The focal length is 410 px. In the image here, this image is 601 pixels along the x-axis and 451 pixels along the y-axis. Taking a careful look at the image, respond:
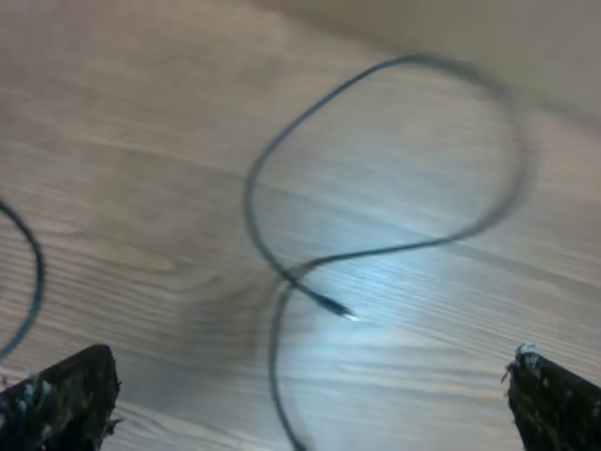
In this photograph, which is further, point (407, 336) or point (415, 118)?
point (415, 118)

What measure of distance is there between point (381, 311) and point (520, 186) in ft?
0.60

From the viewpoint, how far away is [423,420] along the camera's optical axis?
1.160 feet

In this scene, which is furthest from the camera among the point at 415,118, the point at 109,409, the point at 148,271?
the point at 415,118

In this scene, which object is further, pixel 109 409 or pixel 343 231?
pixel 343 231

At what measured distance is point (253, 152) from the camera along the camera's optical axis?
1.225ft

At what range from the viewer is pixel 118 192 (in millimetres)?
363

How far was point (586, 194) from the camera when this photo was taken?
0.39 meters

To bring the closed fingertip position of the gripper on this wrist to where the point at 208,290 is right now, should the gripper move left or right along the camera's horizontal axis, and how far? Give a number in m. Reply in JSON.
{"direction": "left", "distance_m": 0.083}

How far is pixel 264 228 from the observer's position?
1.201 ft

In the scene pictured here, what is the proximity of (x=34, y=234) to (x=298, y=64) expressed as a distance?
279mm

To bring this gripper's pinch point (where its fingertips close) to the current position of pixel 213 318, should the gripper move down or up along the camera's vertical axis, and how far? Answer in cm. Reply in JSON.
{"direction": "down", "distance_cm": 4.7}

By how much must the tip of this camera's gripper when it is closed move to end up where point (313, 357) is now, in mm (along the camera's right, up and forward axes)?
(9, -82, 260)

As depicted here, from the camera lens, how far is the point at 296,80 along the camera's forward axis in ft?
1.26

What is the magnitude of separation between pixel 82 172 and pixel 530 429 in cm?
38.0

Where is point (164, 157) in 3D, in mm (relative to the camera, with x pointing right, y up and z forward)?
(-121, 61, 369)

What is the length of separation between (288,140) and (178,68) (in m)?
0.12

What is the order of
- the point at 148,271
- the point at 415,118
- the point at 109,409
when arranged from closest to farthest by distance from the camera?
the point at 109,409
the point at 148,271
the point at 415,118

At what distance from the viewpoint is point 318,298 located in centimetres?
36.1

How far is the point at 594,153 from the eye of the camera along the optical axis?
0.39 m

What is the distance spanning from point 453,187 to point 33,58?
40.2cm

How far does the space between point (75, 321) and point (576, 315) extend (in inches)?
17.80

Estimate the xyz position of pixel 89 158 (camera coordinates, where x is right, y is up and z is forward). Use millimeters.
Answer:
(-186, 59, 366)

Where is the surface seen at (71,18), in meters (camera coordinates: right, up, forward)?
(-0.209, 0.190, 0.379)

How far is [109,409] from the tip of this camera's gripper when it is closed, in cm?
4.9

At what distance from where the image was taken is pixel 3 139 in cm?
36.4
